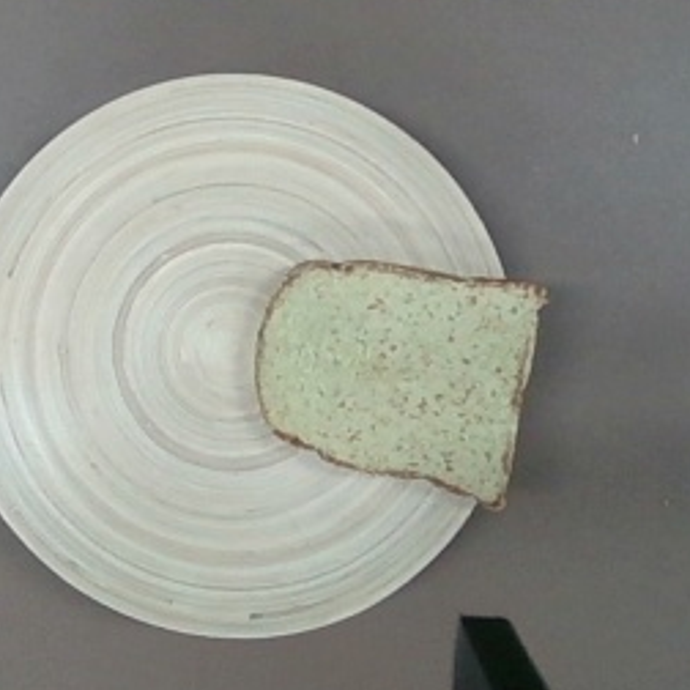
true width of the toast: 6 inches
